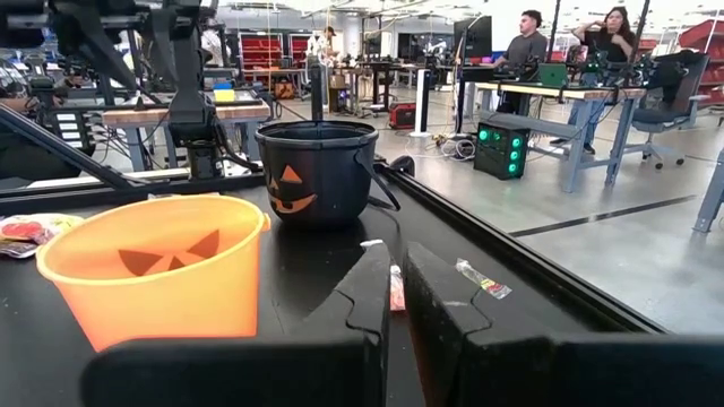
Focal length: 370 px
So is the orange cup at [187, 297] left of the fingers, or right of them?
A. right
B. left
B.
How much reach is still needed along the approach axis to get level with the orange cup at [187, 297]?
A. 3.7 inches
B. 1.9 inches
A.
